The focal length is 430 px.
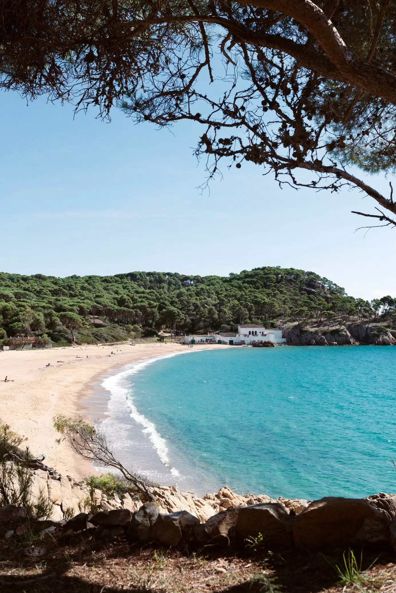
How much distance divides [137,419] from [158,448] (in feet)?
16.5

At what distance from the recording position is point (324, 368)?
57845 mm

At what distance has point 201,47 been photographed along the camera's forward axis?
4.87 metres

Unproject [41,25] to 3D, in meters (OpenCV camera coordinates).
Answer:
(-1.47, -2.54, 4.07)

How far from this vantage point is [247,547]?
10.2ft

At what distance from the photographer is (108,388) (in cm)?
2929

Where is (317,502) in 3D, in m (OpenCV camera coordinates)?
(0.86, 1.49, 3.12)

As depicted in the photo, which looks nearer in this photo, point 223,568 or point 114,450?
point 223,568

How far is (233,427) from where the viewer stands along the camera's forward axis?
20.9 metres

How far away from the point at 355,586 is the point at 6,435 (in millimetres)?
7231

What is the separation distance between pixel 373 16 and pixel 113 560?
5725mm

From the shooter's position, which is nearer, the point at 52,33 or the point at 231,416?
the point at 52,33

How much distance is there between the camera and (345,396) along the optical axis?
112ft

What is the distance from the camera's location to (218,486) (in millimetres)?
12275

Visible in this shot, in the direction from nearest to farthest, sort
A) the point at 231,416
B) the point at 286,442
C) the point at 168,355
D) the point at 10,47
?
the point at 10,47
the point at 286,442
the point at 231,416
the point at 168,355

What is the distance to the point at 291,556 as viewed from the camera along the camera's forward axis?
9.61 feet

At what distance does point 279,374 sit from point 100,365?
19.7 m

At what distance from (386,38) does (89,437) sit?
9.88m

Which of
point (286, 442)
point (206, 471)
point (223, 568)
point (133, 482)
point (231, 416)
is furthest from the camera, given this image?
point (231, 416)

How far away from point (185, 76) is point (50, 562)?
463 cm

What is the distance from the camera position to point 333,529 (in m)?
2.94

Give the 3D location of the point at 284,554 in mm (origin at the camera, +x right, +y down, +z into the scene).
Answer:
(595, 1766, 2980)

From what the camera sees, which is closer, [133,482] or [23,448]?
[133,482]
